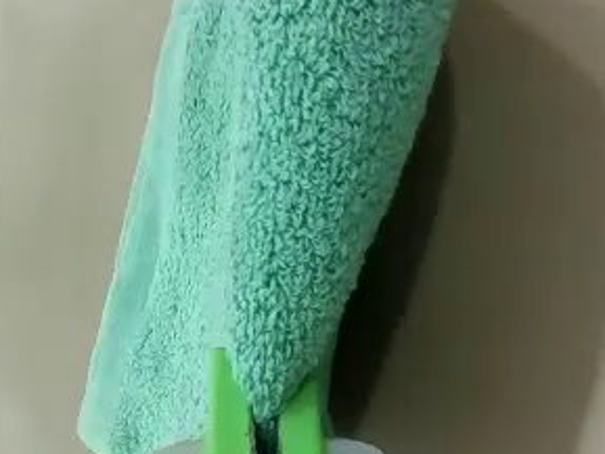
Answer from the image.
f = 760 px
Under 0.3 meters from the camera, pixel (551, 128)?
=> Yep
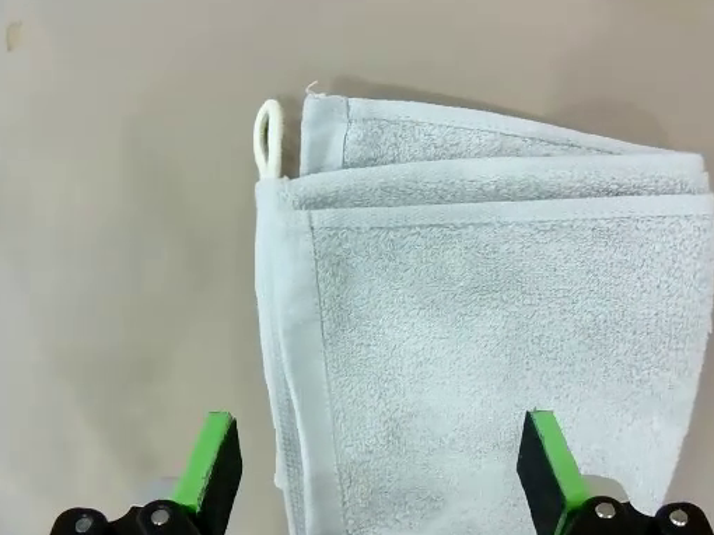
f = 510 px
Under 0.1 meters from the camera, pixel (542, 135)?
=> Nope
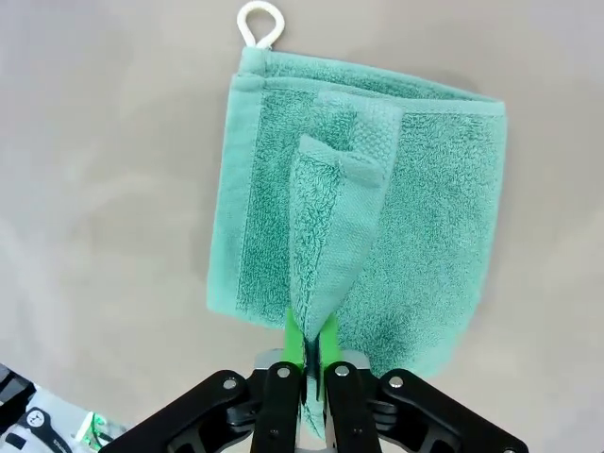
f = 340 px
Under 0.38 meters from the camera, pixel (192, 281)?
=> Yep
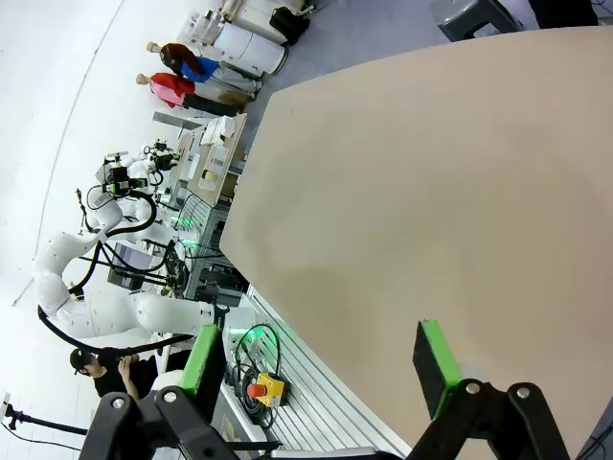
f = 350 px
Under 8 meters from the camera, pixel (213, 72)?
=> Yep
